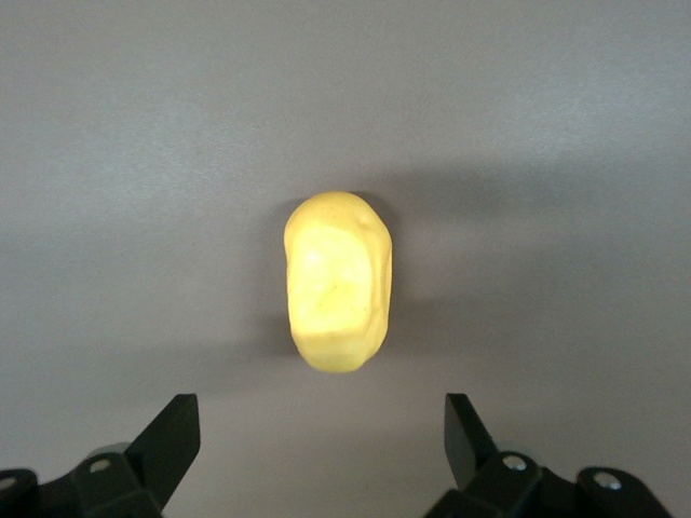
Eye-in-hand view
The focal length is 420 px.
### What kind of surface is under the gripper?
It's a plain, smooth grey surface with a slight sheen.

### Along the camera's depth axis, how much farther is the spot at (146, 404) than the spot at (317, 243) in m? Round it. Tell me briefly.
Something like 0.06 m.

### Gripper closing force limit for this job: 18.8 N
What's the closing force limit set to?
The closing force limit is 18.8 N.

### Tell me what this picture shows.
A single pale yellow, rounded oblong lump, possibly a potato or dough-like piece, sits between and ahead of two black gripper fingers.

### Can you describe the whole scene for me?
The wrist camera looks at a bare grey surface with one smooth yellow oblong lump near the middle, brightly lit and casting soft shadows. Two black gripper fingers with visible screws reach in from the bottom corners. Nothing else is lying around.

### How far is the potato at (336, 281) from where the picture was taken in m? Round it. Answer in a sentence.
The potato at (336, 281) sits about 0.20 m away.

